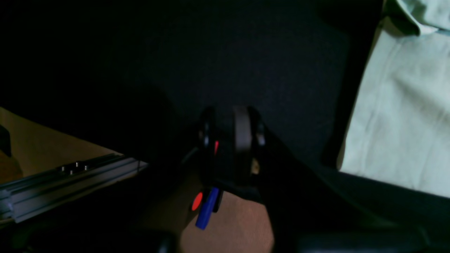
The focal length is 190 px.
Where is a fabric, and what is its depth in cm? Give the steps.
Location: (396, 149)
Edges: (392, 183), (430, 33)
Apparent size = √((430 - 392)² + (183 - 33)²) = 155 px
Real size ≈ 12.9 cm
Depth = focal length · real size / apparent size = 190 · 12.9 / 155 = 15.8 cm
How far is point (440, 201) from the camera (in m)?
0.159
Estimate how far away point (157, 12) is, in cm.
24.8
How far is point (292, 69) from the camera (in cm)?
19.6
